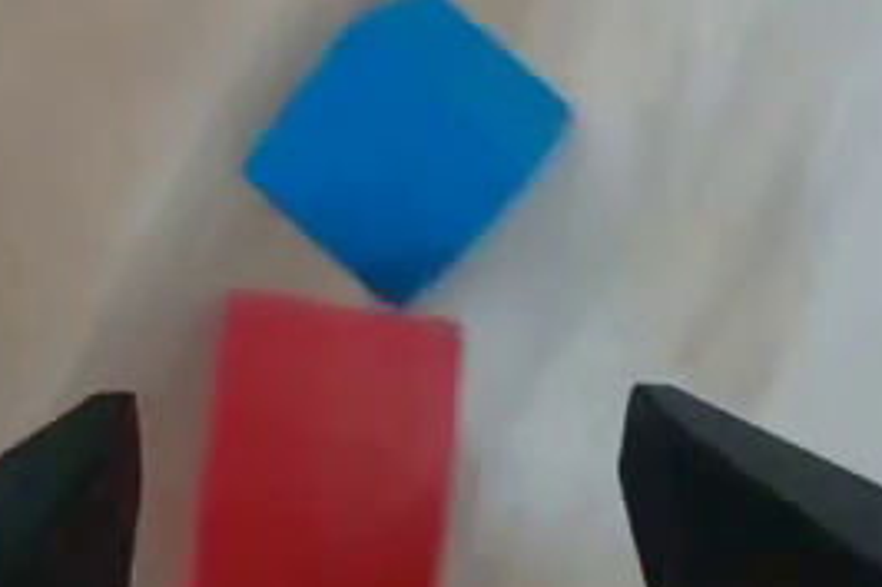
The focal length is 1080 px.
the blue block physical width: 3.2 centimeters.
camera-to-blue block distance: 14.7 centimeters.
